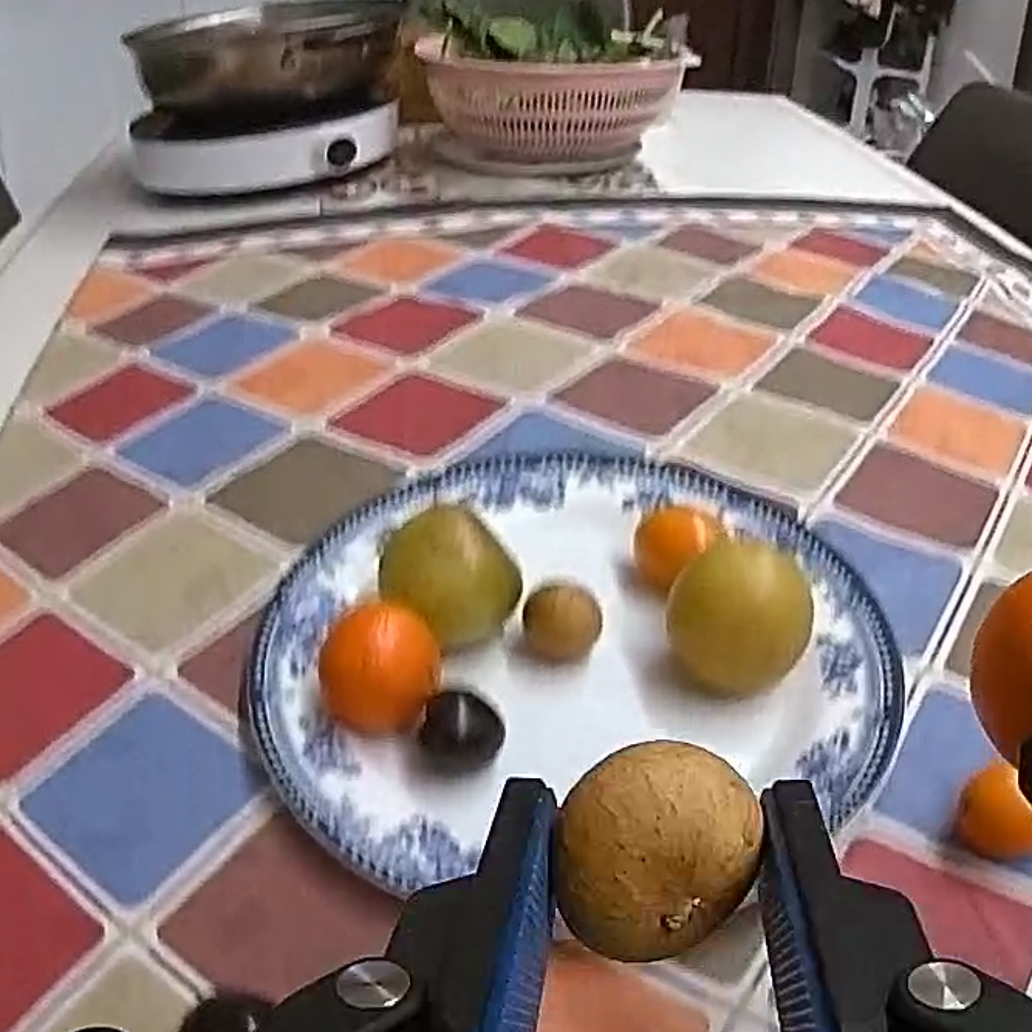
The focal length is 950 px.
Query: Does dragging the steel pan seen at (x=268, y=61) leftward take it away from the middle of the image?
Result: Yes.
Query: Suppose a toy car drives from the steel pan seen at (x=268, y=61) straight to the photo's left side. Does it have to cross the middle of the photo?
Result: No.
